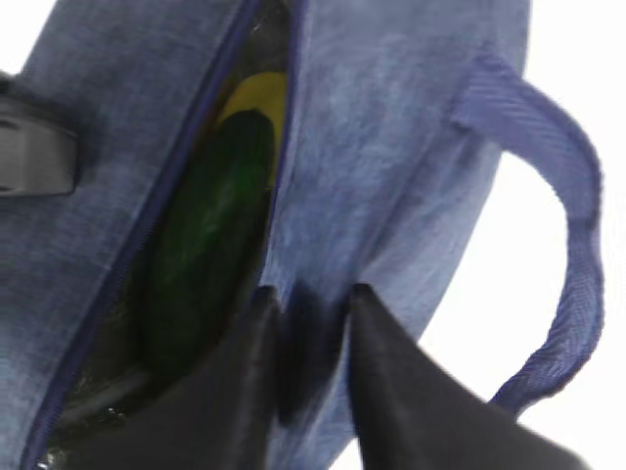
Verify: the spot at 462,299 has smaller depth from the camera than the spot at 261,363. No
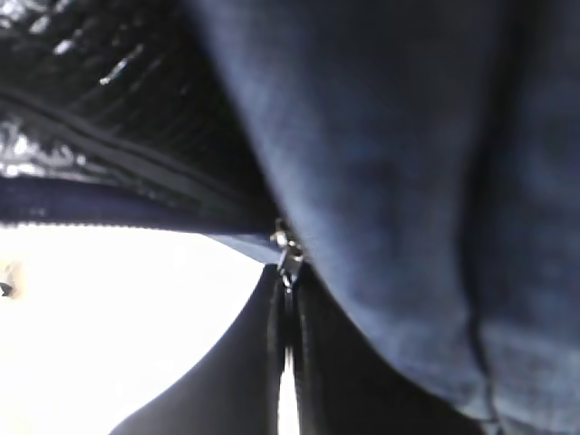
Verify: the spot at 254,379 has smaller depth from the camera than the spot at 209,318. Yes
